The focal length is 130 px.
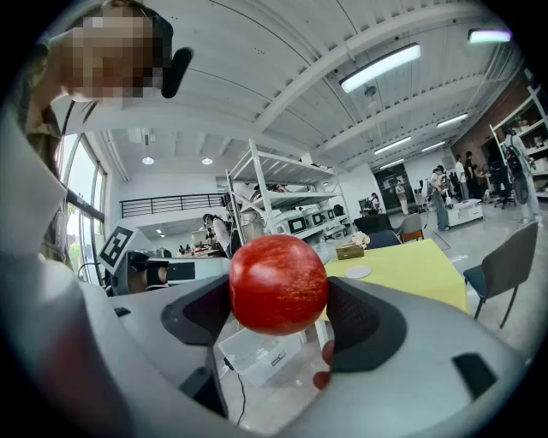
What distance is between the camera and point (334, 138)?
2.85 meters

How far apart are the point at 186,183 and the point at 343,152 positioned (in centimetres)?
694.9

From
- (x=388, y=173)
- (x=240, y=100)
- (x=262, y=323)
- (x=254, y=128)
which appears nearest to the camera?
(x=262, y=323)

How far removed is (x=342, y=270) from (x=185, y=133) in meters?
4.82

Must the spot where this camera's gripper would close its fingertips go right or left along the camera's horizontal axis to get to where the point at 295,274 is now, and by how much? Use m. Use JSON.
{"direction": "right", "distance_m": 0.018}

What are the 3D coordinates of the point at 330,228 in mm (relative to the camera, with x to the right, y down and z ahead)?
(1095, 305, 2595)

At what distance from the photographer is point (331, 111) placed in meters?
1.97

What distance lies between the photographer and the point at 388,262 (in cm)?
62.8

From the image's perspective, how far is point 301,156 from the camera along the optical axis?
2985 millimetres

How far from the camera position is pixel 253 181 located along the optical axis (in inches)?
69.76

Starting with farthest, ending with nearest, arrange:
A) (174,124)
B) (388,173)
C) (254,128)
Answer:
(388,173) → (254,128) → (174,124)

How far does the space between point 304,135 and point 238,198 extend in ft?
7.46

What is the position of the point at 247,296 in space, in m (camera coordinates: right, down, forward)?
(-0.018, 0.049, 0.068)

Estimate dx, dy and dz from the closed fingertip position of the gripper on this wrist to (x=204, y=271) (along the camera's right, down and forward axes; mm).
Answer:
(-75, 11, 19)

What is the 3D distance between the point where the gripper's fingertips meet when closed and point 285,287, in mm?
43

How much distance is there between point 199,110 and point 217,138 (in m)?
2.63

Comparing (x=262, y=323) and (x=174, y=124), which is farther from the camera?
(x=174, y=124)

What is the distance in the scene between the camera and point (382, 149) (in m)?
3.02

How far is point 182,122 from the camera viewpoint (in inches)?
49.42

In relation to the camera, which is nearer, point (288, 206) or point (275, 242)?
point (275, 242)

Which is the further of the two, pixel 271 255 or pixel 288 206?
pixel 288 206

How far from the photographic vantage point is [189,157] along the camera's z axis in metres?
4.27

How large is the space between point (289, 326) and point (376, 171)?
7267 millimetres

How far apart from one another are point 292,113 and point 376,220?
7.034ft

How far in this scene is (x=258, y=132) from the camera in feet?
6.37

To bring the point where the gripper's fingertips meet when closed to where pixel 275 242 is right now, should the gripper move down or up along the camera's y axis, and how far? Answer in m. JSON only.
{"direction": "up", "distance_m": 0.034}

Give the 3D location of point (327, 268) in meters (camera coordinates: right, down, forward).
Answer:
(0.372, 0.405, 0.893)
